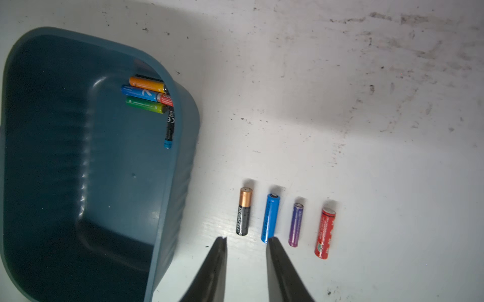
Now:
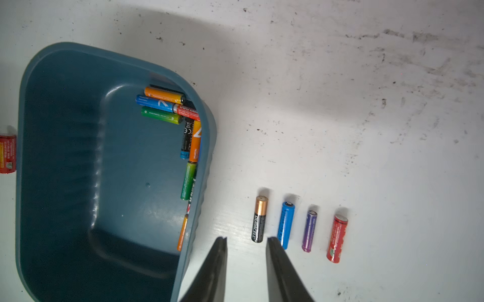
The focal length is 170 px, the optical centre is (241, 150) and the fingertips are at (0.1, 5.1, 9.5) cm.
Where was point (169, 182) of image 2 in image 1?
[154, 173]
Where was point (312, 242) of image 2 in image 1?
[299, 236]
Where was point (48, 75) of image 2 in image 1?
[31, 61]
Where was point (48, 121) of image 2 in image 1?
[31, 108]
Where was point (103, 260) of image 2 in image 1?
[90, 252]
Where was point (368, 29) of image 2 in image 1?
[354, 12]
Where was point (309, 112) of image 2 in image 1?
[294, 99]
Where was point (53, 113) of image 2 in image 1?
[36, 99]
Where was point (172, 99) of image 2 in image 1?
[155, 88]
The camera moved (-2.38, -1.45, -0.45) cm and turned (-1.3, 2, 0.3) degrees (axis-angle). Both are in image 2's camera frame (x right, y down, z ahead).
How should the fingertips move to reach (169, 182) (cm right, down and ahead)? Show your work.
Same point in image 1: (154, 173)
Lens distortion: small
Corrected for the turn = (154, 173) rotated by (1.3, -2, -0.3) degrees = (147, 170)
Parallax in x = 147 - 169 = -22 px
Pixels from centre = 147 - 241 = -94 px
Depth = (focal length × move right - pixels from centre × move ahead) / parallax = (170 × (-2.38) - (-94) × (-0.45)) / (-22) = (-404.6 - 42.3) / (-22) = -446.9 / (-22) = 20.3 cm
Right of the camera ≈ -8.6 cm
Down from the camera ≈ 3.6 cm
From the fingertips = (right, down, depth) - fingertips = (-8.6, 3.6, 20.3) - (0.1, 5.1, 9.5) = (-8.7, -1.5, 10.8) cm
Is that point where the fingertips would close? no
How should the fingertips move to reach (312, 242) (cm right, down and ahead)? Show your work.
Same point in image 1: (299, 236)
Lens distortion: small
Corrected for the turn = (299, 236) rotated by (1.3, -2, -0.3) degrees = (292, 230)
Parallax in x = 292 - 312 = -20 px
Pixels from centre = 292 - 241 = 51 px
Depth = (focal length × move right - pixels from centre × move ahead) / parallax = (170 × (-2.38) - 51 × (-0.45)) / (-20) = (-404.6 - (-22.95)) / (-20) = -381.65 / (-20) = 19.1 cm
Right of the camera ≈ 8.0 cm
Down from the camera ≈ 9.6 cm
From the fingertips = (right, down, depth) - fingertips = (8.0, 9.6, 19.1) - (0.1, 5.1, 9.5) = (7.9, 4.5, 9.6) cm
Is that point where the fingertips would close? no
